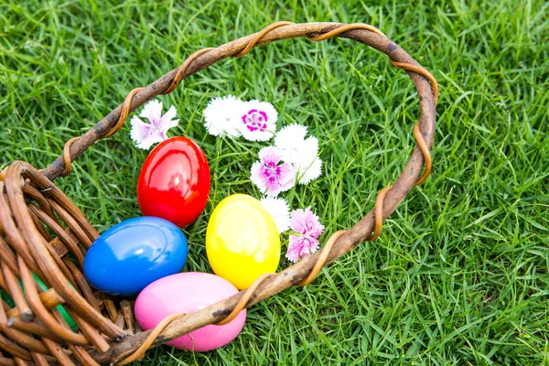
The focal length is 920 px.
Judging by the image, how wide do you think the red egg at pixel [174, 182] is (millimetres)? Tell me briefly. The red egg at pixel [174, 182]: about 42 mm.
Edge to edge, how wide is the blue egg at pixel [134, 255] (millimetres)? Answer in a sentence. It's about 37 mm across.
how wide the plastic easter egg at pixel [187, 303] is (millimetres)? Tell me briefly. 43 mm
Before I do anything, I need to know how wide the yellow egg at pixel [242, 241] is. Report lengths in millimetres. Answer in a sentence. I'd put it at 42 mm.
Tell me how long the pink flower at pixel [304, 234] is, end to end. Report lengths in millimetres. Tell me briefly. Maybe 34 mm.
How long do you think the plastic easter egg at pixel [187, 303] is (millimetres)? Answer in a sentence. I'd put the plastic easter egg at pixel [187, 303] at 60 mm.
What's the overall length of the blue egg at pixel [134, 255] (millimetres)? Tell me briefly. close to 60 mm
